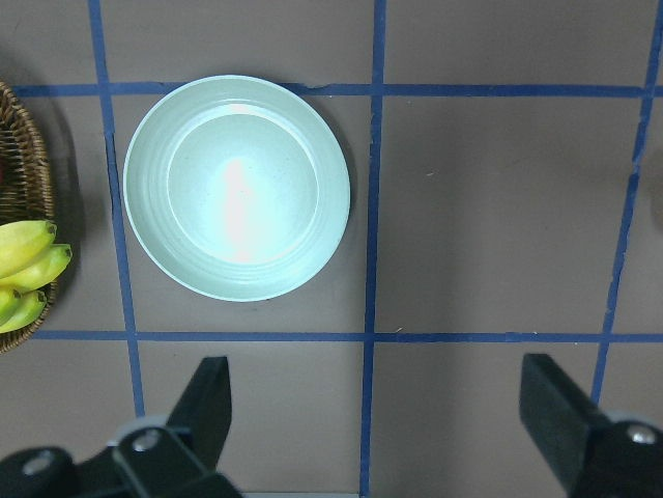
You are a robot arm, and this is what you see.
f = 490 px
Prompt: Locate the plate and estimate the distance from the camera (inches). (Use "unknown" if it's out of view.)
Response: <236, 188>, 17.4in

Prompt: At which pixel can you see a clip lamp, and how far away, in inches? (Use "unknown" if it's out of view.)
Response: unknown

